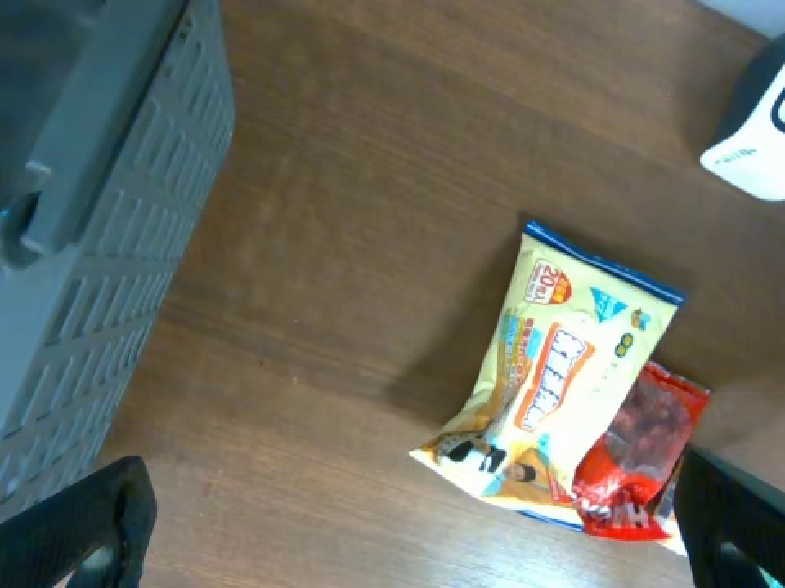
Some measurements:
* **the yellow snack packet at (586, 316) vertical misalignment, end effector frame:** Down by 12.5cm
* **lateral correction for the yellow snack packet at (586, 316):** Right
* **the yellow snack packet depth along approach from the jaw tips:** 29.7cm
